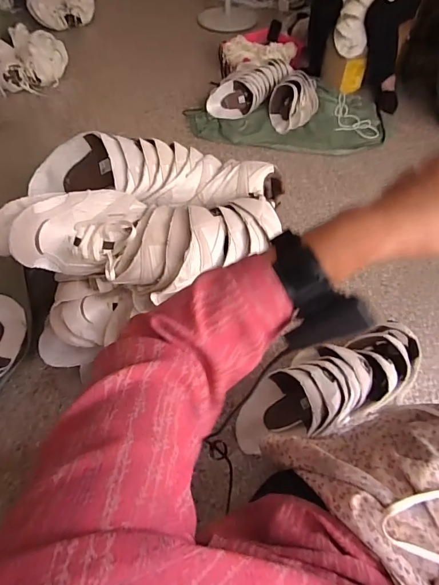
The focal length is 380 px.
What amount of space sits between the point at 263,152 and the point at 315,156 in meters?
0.23

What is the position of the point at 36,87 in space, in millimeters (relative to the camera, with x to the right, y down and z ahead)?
(-902, -1015, 1860)

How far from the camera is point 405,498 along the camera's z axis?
419 millimetres

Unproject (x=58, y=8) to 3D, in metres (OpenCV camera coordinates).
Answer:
(-0.964, -1.697, 2.248)

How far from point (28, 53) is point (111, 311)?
1.71m

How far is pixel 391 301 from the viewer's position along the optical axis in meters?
1.15

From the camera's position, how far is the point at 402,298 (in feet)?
3.78

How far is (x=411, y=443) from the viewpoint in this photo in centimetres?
48.8

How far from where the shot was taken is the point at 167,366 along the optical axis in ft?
0.88

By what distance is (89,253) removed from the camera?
61.7 centimetres

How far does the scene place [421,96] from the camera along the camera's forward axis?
185.8cm

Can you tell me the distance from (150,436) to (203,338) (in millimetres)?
88

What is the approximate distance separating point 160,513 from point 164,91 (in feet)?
6.46

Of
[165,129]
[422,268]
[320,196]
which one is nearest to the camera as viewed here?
[422,268]

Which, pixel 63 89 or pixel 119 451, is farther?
pixel 63 89

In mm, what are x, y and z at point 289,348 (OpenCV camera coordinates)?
(59, 47, 319)

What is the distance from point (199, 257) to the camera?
1.983 ft

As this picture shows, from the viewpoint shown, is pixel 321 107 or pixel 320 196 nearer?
pixel 320 196

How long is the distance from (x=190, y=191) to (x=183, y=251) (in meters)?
0.18

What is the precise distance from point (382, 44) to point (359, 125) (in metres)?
0.35

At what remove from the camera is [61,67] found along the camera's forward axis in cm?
185.4

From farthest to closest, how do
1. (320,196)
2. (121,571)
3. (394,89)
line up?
(394,89), (320,196), (121,571)

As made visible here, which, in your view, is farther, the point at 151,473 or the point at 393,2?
the point at 393,2
